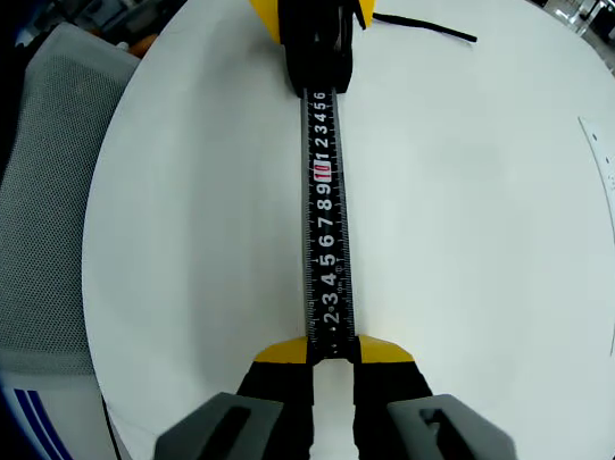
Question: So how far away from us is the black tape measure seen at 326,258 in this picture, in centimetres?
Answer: 12.1 centimetres

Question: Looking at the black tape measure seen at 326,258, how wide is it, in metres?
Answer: 0.023 metres

